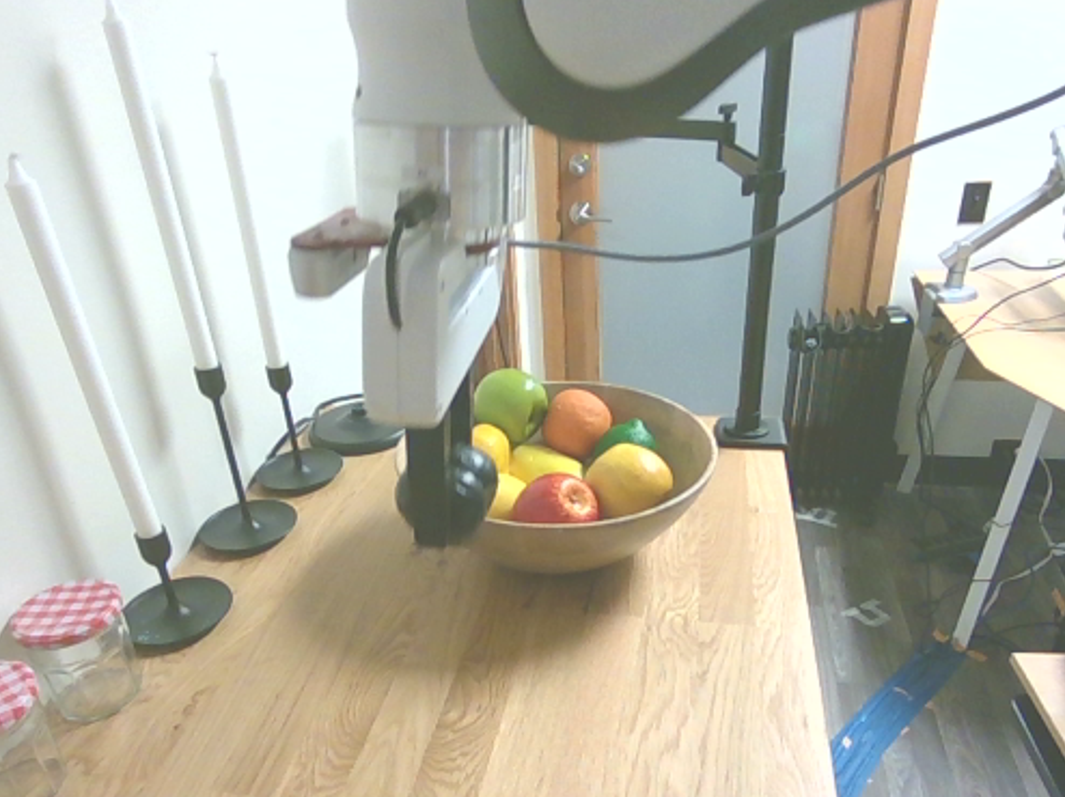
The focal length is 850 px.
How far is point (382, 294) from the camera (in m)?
0.374
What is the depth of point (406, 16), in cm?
37.0
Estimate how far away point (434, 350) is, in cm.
37.9
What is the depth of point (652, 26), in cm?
28.2
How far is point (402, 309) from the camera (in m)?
0.373
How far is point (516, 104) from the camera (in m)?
0.320
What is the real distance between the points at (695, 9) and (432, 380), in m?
0.178
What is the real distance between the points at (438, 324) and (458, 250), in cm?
5.0
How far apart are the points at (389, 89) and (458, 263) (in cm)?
8.3
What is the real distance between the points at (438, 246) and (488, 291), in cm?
12.3
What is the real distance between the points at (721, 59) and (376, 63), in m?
0.171
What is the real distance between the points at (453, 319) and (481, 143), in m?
0.082
